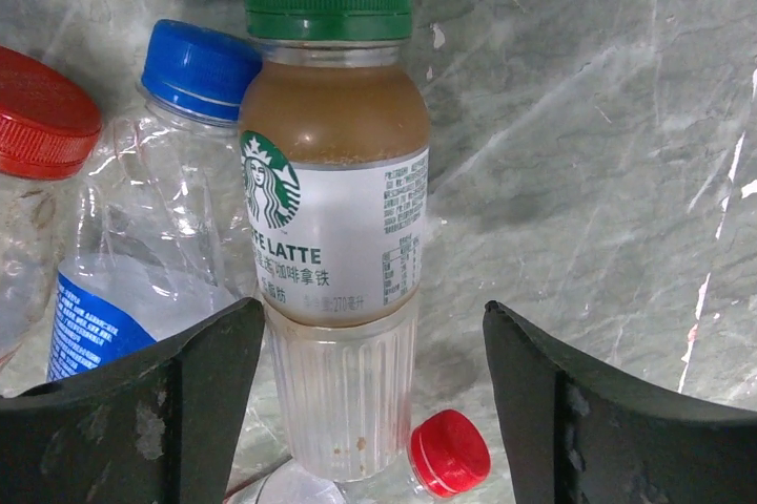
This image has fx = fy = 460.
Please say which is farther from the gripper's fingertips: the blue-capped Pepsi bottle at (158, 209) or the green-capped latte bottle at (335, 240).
blue-capped Pepsi bottle

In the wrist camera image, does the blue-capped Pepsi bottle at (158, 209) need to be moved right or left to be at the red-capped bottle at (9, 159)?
left

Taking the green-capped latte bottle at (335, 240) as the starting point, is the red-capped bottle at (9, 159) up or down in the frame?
up

